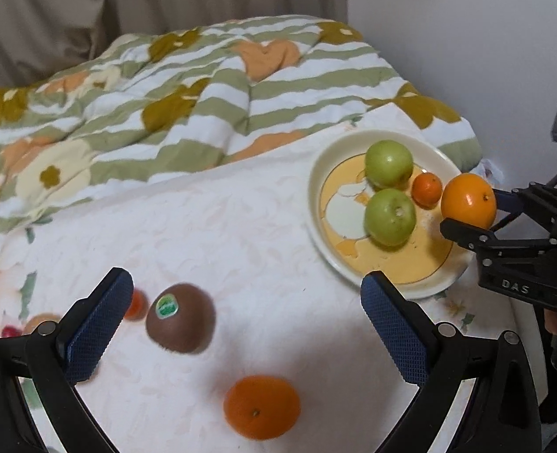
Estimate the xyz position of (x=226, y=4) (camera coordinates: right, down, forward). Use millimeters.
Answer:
(-215, -1018, 927)

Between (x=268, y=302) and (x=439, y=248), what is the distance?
187 millimetres

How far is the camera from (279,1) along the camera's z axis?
992 millimetres

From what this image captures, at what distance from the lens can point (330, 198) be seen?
11.30 inches

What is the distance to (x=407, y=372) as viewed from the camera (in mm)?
73

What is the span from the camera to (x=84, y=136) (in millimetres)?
554

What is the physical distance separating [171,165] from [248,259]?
30.5 centimetres

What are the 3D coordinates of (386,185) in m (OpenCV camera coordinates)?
(0.113, -0.040, 0.264)

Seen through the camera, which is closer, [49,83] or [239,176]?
[239,176]

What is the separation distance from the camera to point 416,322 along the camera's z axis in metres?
0.08

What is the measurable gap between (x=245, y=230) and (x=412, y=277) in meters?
0.18

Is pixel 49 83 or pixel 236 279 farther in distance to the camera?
pixel 49 83

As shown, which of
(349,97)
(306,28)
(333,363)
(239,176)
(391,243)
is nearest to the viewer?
(333,363)

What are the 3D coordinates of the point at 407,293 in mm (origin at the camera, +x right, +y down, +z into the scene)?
(112, 60, 210)

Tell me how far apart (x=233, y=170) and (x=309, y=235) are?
12.6 centimetres

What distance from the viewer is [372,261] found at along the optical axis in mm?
254

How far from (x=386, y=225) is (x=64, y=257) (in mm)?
361

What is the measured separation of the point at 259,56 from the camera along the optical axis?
695 millimetres

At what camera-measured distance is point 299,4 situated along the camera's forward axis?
3.387 feet

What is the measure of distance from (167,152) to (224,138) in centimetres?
12.5

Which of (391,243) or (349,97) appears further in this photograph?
(349,97)

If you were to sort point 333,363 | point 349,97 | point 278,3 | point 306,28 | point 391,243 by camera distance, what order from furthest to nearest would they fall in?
1. point 278,3
2. point 306,28
3. point 349,97
4. point 391,243
5. point 333,363

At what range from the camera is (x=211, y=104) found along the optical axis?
0.55m
